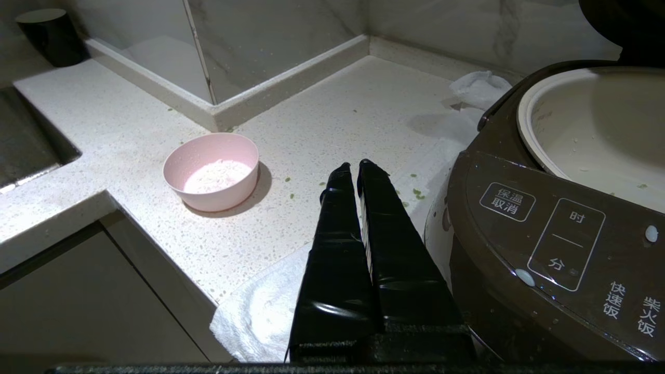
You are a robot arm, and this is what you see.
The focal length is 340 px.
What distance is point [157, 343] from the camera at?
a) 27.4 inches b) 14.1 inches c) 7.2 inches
a
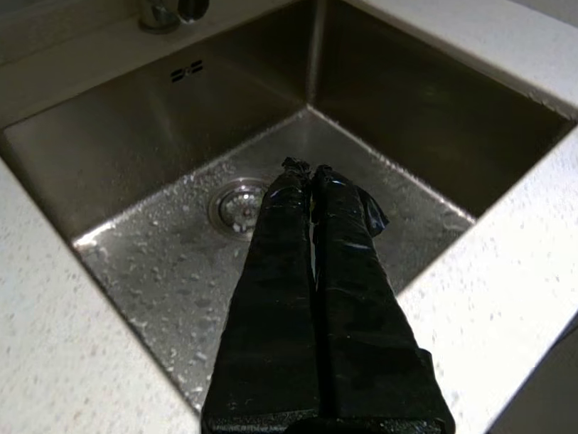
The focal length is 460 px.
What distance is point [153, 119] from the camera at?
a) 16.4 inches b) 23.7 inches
b
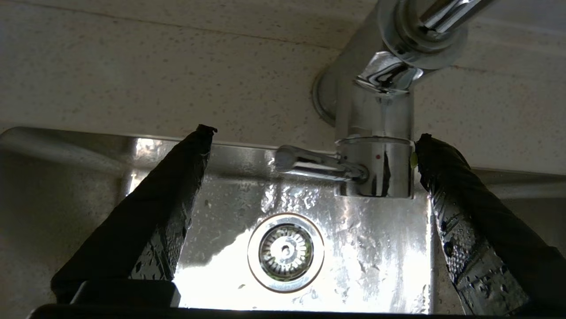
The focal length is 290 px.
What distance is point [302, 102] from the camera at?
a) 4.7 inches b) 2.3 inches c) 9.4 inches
c
